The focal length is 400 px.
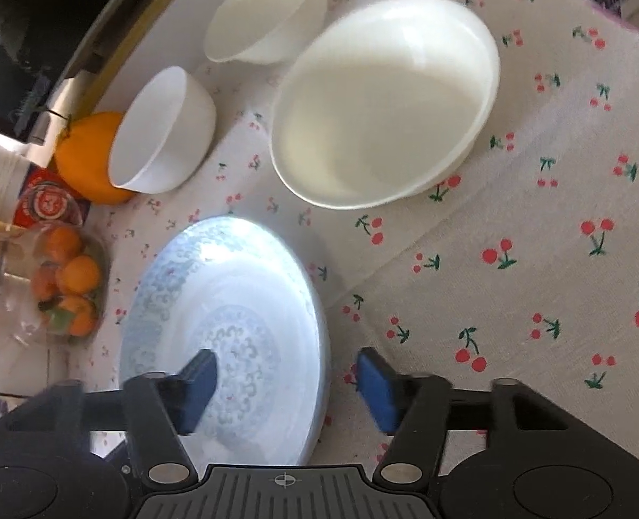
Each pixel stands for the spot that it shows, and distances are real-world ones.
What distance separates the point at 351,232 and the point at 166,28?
0.980 ft

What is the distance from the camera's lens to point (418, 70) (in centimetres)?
17.8

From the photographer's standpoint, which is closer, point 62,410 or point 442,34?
point 62,410

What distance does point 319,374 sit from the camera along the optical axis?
152mm

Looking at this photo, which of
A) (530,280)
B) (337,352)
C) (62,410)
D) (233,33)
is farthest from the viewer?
(233,33)

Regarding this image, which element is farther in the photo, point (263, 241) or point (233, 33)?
point (233, 33)

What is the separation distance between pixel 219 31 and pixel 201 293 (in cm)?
20.9

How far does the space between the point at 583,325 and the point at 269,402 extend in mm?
151

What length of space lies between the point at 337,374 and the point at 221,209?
5.70 inches

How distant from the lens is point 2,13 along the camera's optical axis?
0.662 feet

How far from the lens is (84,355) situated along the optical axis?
343mm

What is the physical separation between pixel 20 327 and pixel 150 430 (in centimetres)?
34.5

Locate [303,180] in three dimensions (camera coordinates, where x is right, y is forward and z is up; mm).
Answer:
(-7, 175, 35)

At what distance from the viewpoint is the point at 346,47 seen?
0.184 metres

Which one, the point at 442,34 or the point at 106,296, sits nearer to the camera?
the point at 442,34

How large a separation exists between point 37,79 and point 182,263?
0.234 meters

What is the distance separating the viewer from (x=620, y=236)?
0.119 m

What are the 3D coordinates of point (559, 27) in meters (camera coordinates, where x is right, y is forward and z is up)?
(0.121, 0.144, 0.113)

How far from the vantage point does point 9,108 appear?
0.267 metres

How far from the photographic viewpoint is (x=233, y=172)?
26.6 cm

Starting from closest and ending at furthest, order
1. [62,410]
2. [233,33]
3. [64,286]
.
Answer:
[62,410] < [233,33] < [64,286]

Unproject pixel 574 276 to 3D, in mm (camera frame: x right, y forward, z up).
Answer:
(97, 128, -6)

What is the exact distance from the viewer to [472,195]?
16.2 cm
